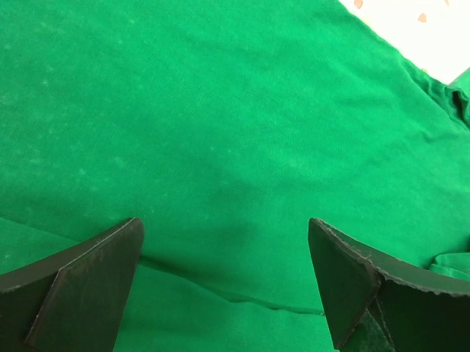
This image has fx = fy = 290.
Q: Forward distance along the gripper's pointing direction, fingertips to the fabric seen at column 225, row 122?
A: 0.063 m.
Q: Is the fabric seen at column 225, row 122 on the gripper's line, within 0.038 m?
A: Yes.
